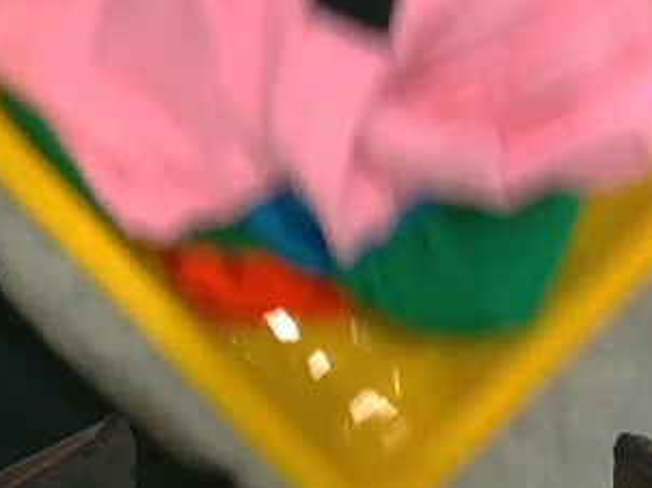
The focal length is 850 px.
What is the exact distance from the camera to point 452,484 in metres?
0.32

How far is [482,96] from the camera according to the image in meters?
0.24

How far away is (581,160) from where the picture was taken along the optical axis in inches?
10.10

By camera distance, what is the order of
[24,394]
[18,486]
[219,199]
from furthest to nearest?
[24,394], [219,199], [18,486]

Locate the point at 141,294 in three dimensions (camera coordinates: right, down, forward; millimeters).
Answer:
(-52, 15, 246)

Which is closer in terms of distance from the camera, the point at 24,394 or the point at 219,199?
the point at 219,199

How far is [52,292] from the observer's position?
30.4 centimetres

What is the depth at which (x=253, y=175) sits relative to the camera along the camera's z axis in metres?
0.24

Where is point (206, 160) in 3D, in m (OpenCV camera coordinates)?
(-0.033, -0.023, 0.247)

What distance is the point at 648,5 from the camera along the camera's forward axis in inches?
9.67

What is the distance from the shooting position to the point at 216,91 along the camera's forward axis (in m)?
0.23

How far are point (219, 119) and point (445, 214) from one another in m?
0.08

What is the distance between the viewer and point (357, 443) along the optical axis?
1.010 feet

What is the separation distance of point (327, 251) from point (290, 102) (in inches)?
2.69

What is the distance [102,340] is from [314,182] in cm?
13.0

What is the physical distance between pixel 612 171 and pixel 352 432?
0.13 meters

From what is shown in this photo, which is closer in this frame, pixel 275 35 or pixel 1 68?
pixel 275 35

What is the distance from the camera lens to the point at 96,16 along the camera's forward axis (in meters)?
0.26

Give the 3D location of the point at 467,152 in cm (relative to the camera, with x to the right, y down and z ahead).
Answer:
(3.9, -2.5, 23.5)

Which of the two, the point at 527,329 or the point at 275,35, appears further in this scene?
the point at 527,329

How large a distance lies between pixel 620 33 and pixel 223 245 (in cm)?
13.4

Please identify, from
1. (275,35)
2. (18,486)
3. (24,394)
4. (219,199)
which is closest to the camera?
(18,486)

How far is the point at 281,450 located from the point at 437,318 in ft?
0.22
